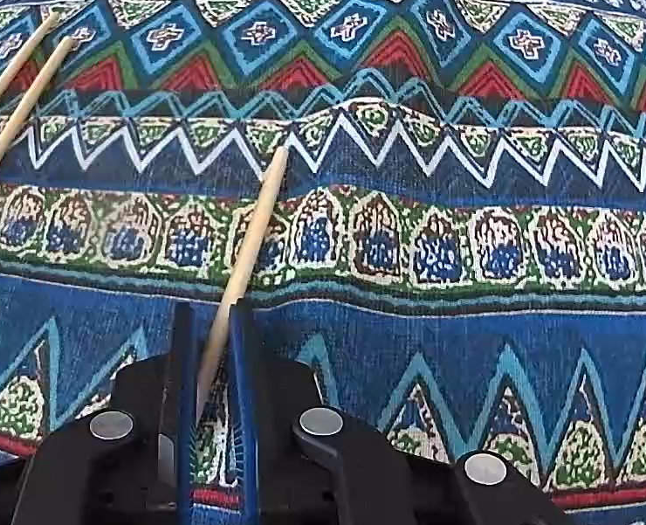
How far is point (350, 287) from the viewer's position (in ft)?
0.443

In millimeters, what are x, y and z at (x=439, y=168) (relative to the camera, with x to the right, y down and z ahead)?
(35, -27, 156)

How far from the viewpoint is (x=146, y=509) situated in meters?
0.067

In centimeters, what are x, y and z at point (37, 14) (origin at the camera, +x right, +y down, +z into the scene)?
(-12.6, -11.1, 19.8)

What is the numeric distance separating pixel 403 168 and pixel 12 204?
0.122 m

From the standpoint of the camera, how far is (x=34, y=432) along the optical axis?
11.8 cm

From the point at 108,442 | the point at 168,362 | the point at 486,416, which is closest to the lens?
the point at 108,442

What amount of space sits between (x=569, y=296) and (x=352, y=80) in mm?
92

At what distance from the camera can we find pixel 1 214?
0.486 feet

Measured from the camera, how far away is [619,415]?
0.400ft

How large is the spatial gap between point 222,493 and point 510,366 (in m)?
0.075

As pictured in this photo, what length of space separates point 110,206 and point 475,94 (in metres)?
0.124

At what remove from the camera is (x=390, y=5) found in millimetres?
175

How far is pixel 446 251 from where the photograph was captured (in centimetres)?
14.4

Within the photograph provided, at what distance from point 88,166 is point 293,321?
8.3 cm

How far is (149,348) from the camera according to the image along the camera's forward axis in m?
0.131

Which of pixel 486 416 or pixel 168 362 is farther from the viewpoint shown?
pixel 486 416

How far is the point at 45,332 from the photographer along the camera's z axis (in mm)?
131

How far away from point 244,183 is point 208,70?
0.053 metres

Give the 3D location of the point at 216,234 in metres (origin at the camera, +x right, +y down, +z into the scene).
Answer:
(-0.029, -0.008, 0.146)

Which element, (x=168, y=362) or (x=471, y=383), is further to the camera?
(x=471, y=383)

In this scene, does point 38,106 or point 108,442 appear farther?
point 38,106

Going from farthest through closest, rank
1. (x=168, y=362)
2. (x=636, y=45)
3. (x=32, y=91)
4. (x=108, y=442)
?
(x=636, y=45)
(x=32, y=91)
(x=168, y=362)
(x=108, y=442)
